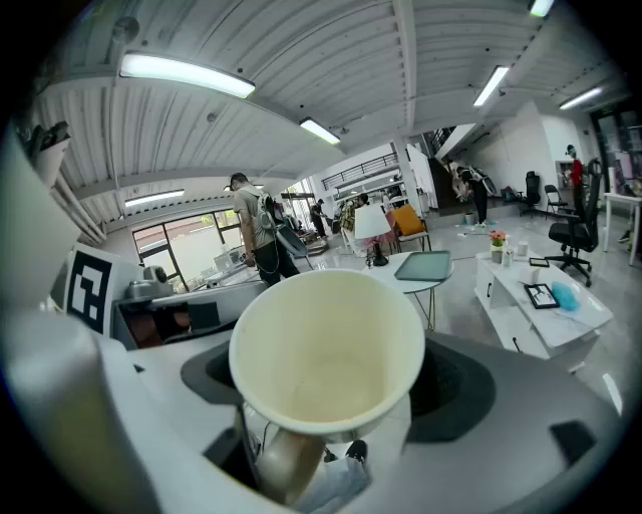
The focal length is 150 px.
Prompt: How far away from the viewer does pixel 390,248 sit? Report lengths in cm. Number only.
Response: 273.2

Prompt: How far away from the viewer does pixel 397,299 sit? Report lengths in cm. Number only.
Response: 8.3

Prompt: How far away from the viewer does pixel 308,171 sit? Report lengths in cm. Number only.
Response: 426.8

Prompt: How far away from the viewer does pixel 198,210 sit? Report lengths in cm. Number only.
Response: 363.6

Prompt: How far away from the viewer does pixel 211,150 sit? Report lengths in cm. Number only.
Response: 196.4

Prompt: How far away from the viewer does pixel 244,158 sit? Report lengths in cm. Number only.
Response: 269.4

